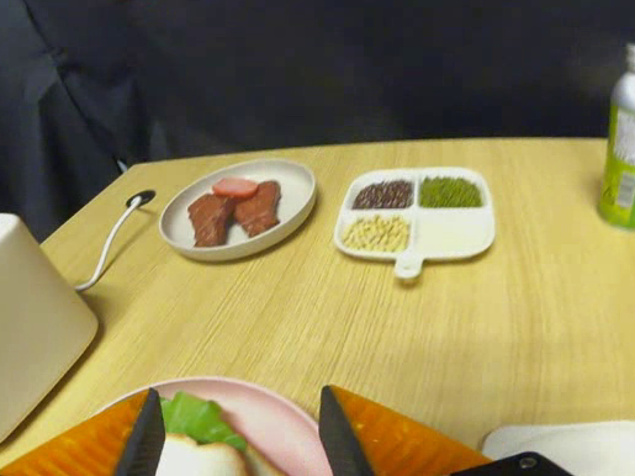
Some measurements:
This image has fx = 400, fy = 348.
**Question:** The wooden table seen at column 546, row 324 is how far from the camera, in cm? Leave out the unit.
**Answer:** 27

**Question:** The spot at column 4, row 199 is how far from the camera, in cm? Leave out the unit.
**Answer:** 80

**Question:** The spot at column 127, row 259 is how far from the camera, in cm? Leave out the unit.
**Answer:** 47

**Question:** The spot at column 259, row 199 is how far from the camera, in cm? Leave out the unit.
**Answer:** 49

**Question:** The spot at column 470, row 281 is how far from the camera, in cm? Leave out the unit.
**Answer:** 33

